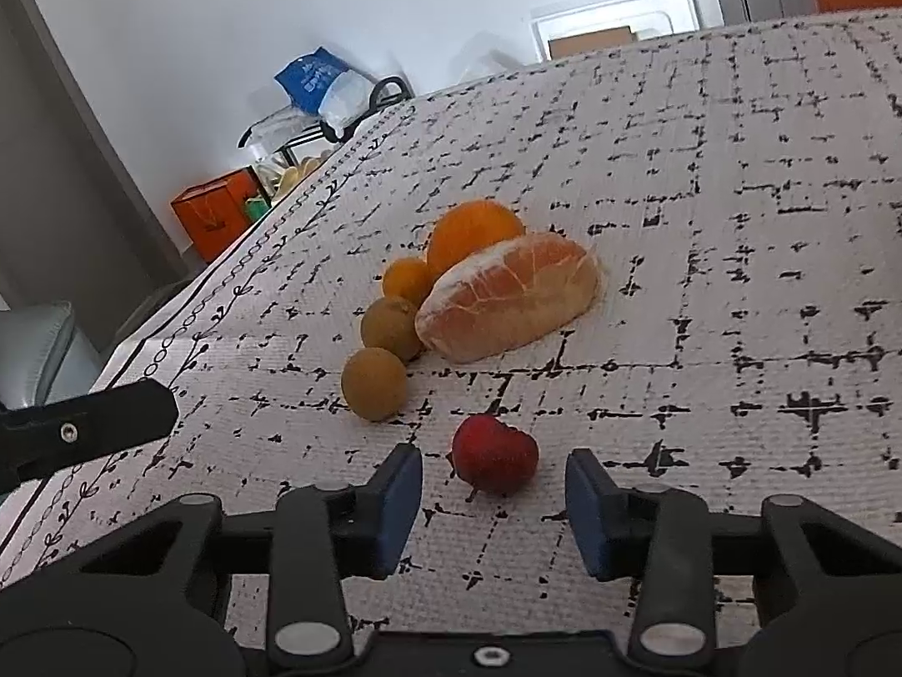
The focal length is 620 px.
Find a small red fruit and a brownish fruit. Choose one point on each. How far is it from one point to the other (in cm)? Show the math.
Small red fruit: pixel (495, 458), depth ≈ 17.1 cm
Brownish fruit: pixel (374, 391), depth ≈ 22.0 cm
Offset in the image plane ≈ 4.5 cm
Depth offset = 22.0 − 17.1 = 4.9 cm
Total distance = √(offset in the image plane² + depth offset²) = √(4.5² + 4.9²) = 6.7 cm
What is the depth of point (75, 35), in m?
2.061
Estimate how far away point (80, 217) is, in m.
2.209
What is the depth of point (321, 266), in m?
0.335
